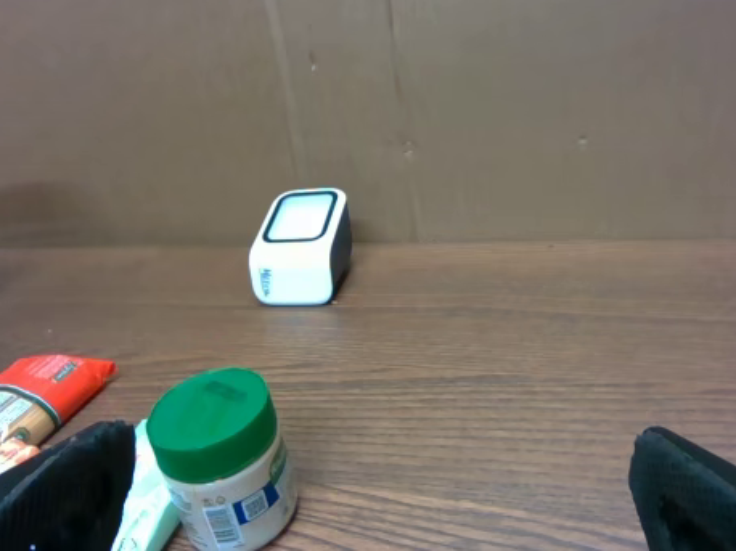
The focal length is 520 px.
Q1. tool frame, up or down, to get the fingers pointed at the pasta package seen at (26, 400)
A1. down

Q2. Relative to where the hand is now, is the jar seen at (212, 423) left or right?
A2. left

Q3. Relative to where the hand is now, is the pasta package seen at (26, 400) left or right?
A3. left

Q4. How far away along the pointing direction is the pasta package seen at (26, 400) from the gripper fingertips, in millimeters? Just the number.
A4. 242

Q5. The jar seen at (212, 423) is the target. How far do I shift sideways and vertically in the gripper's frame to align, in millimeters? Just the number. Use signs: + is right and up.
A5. (-89, -117)

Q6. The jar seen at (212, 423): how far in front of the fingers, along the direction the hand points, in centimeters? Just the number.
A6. 13.7

